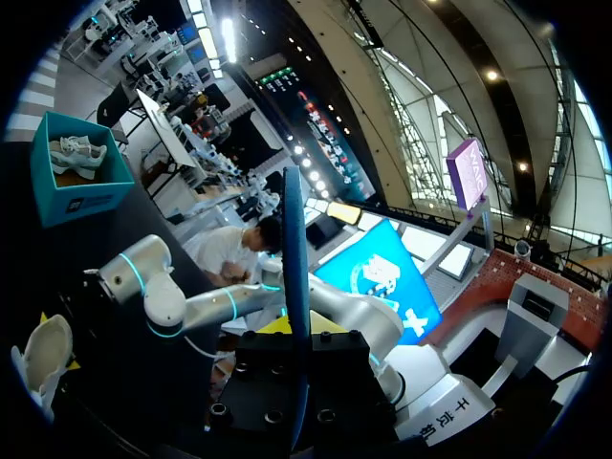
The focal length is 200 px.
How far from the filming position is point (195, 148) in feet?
7.893

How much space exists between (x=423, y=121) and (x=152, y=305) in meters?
6.685

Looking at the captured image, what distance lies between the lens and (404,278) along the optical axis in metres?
1.311

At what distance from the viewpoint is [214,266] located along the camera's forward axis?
1.219m

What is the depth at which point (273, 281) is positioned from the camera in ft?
1.972

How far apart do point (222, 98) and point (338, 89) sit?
380.2 centimetres

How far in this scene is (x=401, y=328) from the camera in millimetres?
293

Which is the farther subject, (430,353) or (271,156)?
(271,156)

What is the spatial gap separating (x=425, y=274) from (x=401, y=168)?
17.124 feet

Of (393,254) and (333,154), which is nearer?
(393,254)

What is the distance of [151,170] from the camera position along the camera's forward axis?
6.506 ft

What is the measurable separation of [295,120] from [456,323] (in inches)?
262.67

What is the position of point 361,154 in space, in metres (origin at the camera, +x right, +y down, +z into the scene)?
(1.883, -2.598, 6.056)

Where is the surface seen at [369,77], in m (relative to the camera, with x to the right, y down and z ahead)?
(1.939, -4.630, 4.444)

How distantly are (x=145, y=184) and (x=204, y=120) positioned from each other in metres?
3.616

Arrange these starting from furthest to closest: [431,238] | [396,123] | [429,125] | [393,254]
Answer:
[396,123], [429,125], [431,238], [393,254]

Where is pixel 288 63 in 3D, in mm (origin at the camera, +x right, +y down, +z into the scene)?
(-561, -6048, 5270)

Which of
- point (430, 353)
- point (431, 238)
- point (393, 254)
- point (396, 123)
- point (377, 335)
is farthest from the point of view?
point (396, 123)

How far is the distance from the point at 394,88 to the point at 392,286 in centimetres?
615.0

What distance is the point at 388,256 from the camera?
1323 millimetres

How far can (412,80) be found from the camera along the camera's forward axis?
3.878 metres

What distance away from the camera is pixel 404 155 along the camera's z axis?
5.505m

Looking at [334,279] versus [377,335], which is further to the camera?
[334,279]
